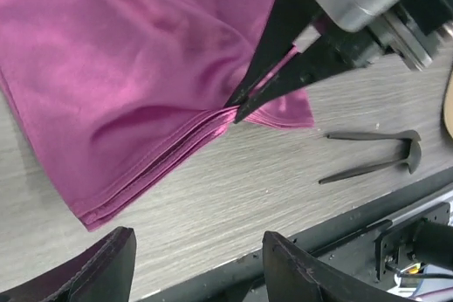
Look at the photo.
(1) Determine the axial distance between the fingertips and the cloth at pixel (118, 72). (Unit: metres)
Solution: 0.135 metres
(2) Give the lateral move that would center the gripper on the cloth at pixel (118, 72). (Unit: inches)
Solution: 2.2 inches left
